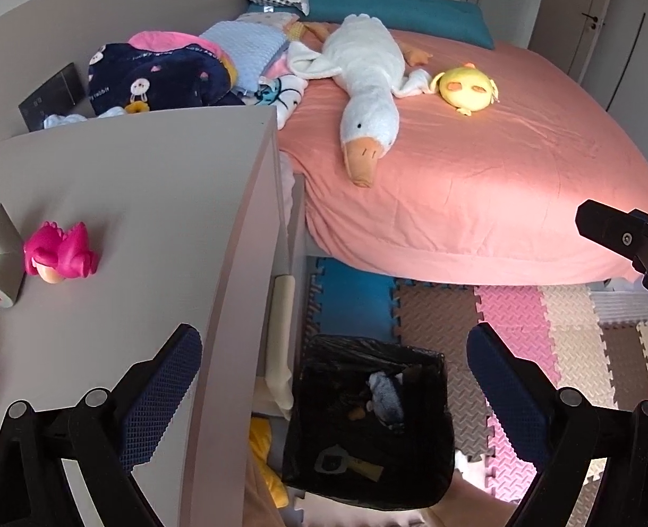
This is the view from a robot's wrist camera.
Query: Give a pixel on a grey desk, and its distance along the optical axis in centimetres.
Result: 133,235, 22 centimeters
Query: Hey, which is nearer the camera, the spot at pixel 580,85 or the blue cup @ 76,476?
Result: no blue cup in view
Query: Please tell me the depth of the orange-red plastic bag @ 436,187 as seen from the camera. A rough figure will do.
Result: no orange-red plastic bag visible
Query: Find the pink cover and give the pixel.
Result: 494,182
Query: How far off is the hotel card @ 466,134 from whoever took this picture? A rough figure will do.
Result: not in view
